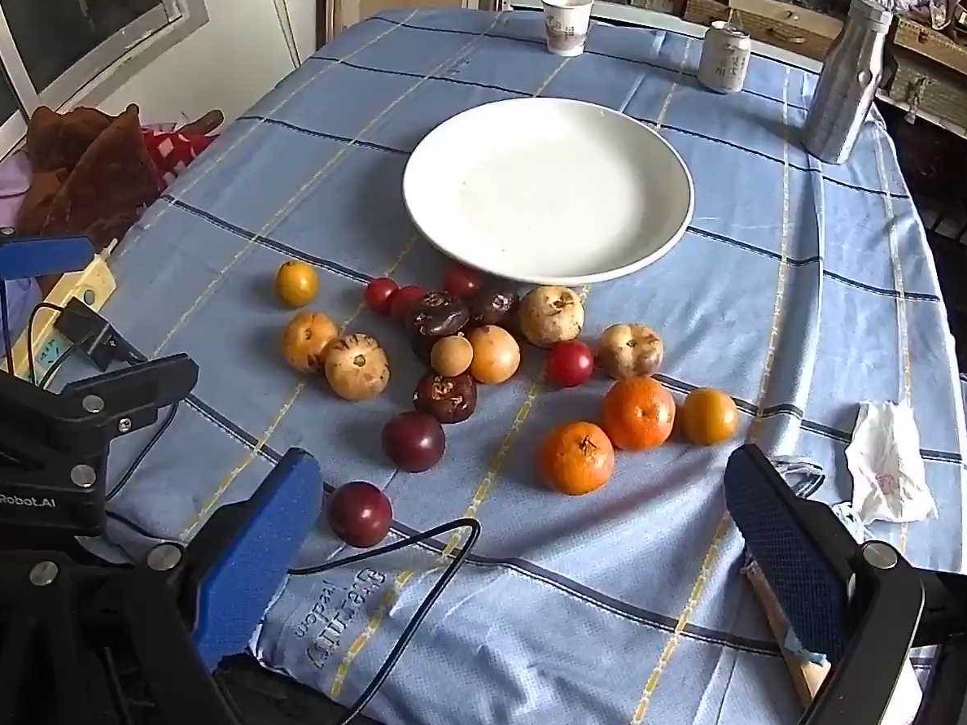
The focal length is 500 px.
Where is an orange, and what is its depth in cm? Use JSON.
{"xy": [575, 458], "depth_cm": 27.7}
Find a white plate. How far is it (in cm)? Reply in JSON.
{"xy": [539, 189], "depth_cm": 45.7}
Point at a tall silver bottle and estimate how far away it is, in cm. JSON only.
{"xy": [855, 61], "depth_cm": 41.6}
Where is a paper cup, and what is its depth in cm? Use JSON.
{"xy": [566, 10], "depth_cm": 59.3}
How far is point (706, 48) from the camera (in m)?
0.570
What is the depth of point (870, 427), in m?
0.306
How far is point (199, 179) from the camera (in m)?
0.493
